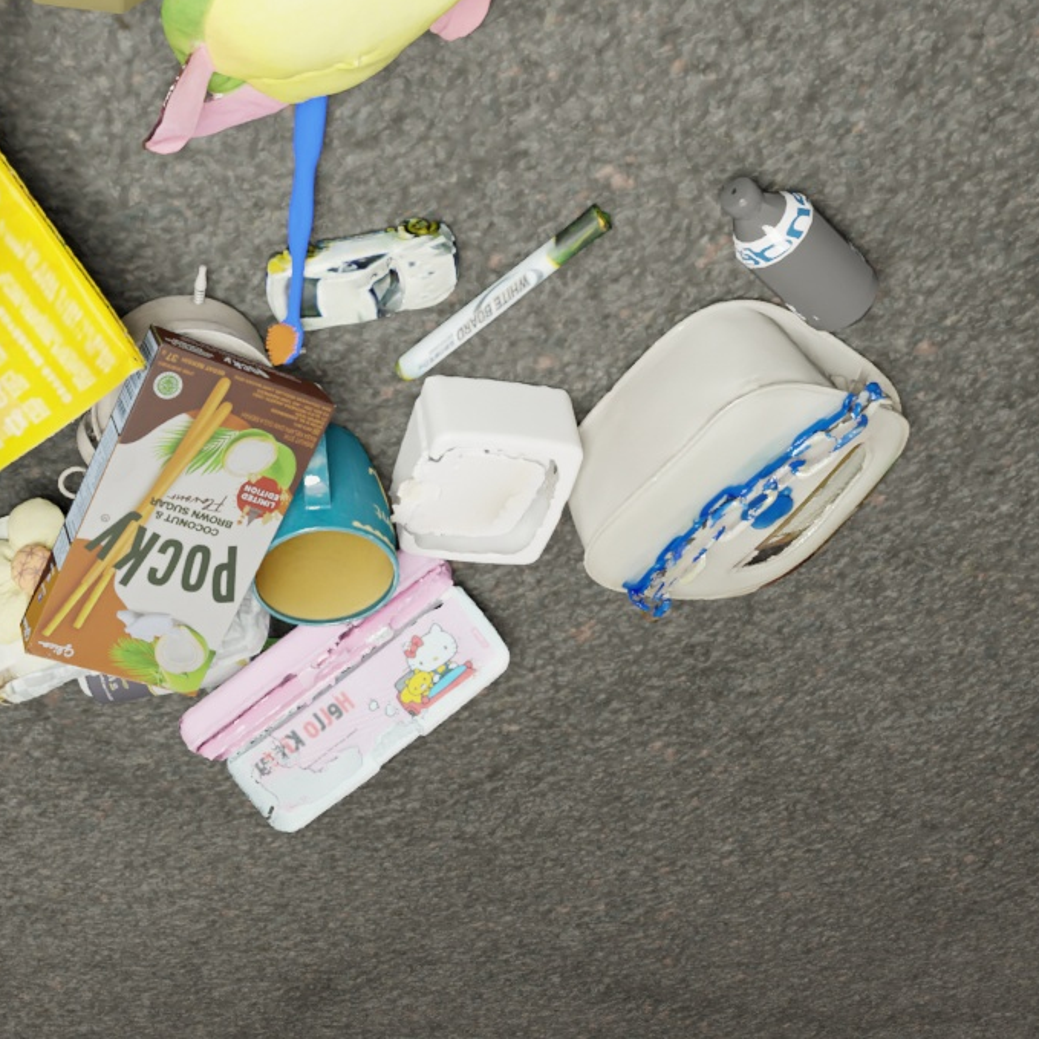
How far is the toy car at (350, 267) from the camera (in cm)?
75.2
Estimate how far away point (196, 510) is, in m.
0.737
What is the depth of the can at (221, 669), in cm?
92.9
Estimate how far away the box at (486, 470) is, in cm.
83.5
